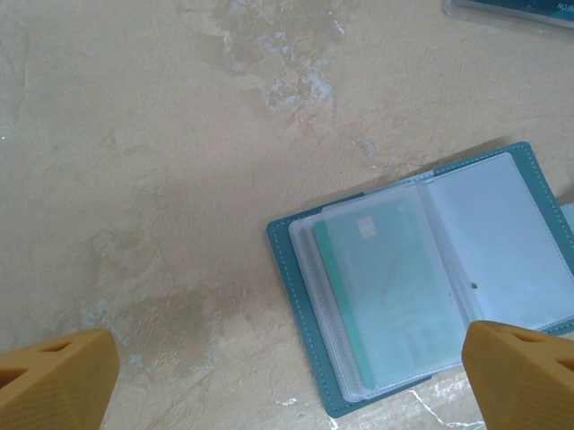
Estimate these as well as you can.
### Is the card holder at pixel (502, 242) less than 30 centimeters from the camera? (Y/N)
Y.

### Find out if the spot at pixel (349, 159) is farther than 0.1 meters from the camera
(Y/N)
Y.

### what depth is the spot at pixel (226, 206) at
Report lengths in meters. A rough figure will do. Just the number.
0.19

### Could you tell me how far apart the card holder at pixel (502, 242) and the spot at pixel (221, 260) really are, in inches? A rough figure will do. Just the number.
6

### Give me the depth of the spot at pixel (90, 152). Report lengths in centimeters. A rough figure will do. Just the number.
19

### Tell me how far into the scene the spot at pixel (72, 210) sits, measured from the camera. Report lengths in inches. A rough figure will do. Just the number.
7

